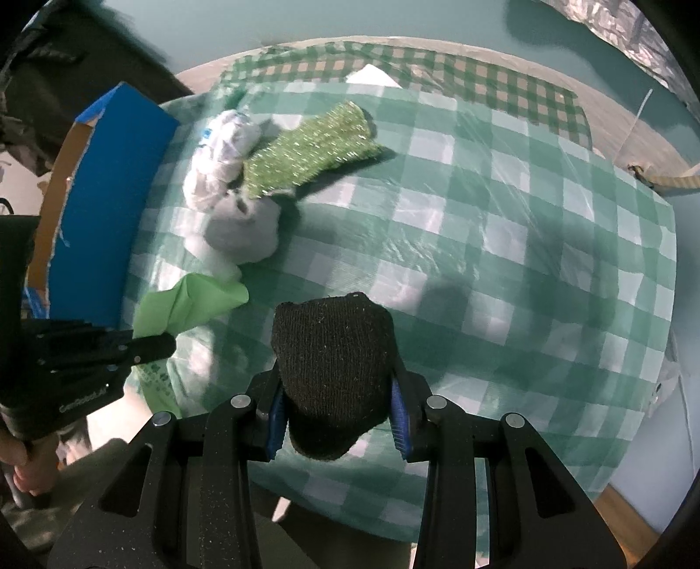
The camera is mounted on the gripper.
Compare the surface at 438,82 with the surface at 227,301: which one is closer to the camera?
The surface at 227,301
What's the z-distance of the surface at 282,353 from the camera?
3.8 inches
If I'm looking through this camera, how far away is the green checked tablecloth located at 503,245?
6.6 inches
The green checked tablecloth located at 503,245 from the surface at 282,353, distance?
6.5 inches
